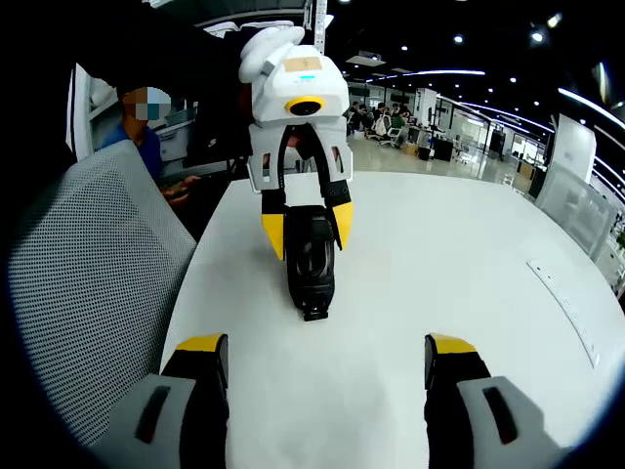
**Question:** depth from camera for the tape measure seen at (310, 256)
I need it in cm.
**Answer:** 18.2 centimeters.

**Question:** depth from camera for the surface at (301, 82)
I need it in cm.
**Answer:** 10.5 centimeters.

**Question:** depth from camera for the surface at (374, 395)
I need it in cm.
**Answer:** 13.0 centimeters.

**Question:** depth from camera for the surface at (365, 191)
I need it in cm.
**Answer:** 44.7 centimeters.

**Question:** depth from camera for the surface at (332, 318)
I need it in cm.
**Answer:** 19.6 centimeters.

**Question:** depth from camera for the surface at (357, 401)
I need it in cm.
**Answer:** 12.7 centimeters.

